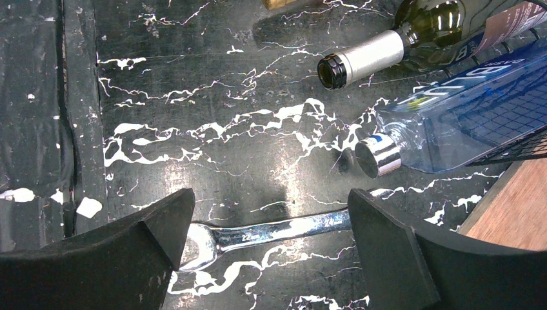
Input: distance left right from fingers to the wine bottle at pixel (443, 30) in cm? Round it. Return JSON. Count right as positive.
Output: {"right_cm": 14}
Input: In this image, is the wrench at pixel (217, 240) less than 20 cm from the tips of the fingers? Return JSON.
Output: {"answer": true}
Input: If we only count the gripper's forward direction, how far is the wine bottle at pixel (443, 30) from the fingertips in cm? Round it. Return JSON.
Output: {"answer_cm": 14}
